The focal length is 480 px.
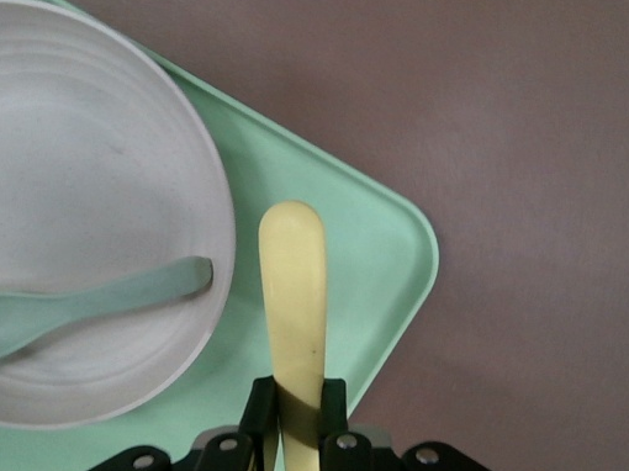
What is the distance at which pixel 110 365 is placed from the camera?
0.840 ft

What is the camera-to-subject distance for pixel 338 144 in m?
0.23

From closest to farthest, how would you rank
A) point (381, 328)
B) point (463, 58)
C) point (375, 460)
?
point (375, 460) < point (463, 58) < point (381, 328)

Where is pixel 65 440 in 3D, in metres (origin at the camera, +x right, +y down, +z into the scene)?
(-0.136, 0.112, 0.265)

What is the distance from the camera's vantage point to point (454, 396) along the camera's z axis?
0.25 meters

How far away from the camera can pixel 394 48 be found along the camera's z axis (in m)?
0.23

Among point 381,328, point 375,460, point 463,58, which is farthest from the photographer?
point 381,328

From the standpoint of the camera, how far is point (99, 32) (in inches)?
8.12

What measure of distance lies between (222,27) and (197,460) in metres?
0.19

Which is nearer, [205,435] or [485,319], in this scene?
[205,435]

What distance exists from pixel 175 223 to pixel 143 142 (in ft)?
0.14

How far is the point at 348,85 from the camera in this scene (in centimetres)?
22.9

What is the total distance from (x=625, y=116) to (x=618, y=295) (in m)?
0.09

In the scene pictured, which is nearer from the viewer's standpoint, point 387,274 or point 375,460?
point 375,460

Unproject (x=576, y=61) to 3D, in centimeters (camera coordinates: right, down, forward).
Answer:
(12.6, -8.4, 22.2)

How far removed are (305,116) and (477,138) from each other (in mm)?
85

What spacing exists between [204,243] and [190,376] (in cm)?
7.3

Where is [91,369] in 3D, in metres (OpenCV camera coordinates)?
(-0.118, 0.071, 0.257)

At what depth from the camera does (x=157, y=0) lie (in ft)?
0.74

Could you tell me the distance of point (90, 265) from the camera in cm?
24.6

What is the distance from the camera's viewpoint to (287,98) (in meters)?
0.23

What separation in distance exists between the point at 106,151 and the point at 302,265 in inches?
5.95

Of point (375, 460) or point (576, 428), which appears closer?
point (375, 460)
